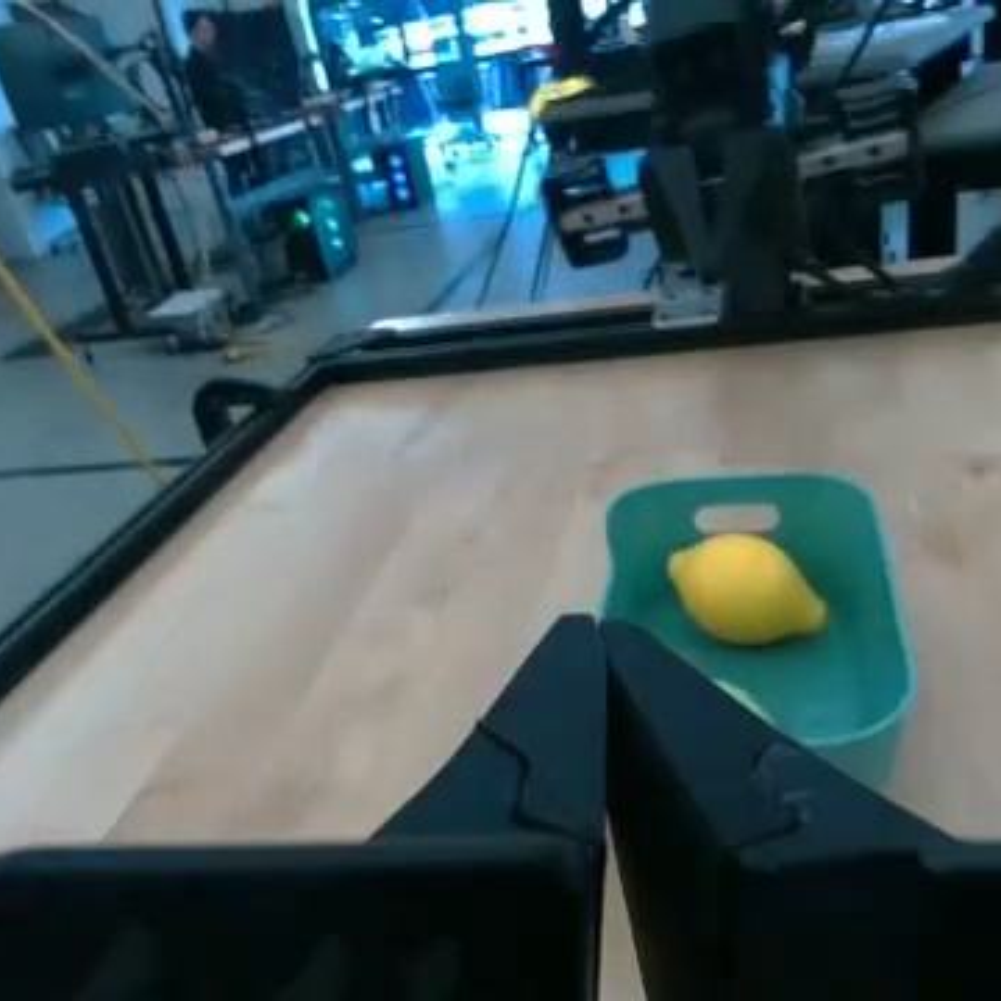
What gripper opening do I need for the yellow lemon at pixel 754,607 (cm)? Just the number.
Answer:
4.2
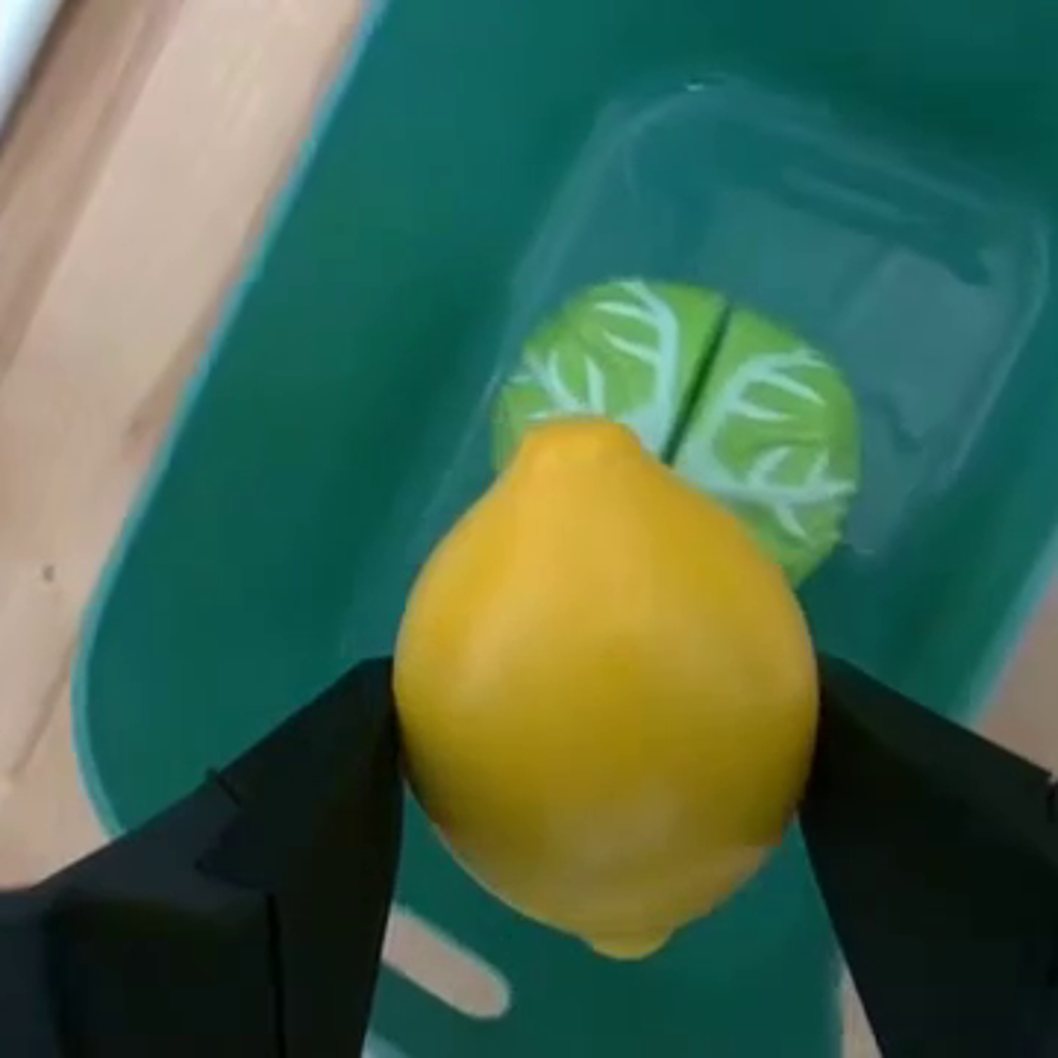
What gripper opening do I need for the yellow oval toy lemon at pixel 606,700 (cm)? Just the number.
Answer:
4.2
